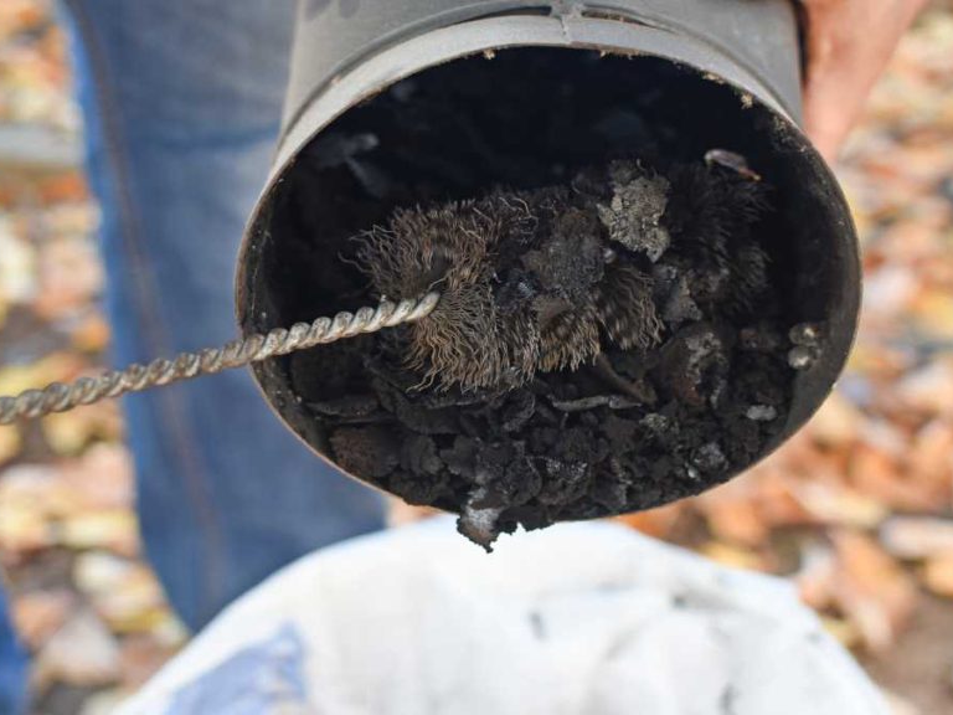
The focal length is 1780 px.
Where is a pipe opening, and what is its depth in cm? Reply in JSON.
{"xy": [524, 160], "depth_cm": 47.0}
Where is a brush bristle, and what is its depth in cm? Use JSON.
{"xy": [562, 268], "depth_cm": 42.9}
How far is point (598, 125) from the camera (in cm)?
46.9
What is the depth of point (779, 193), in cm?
44.7
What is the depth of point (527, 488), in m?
0.426
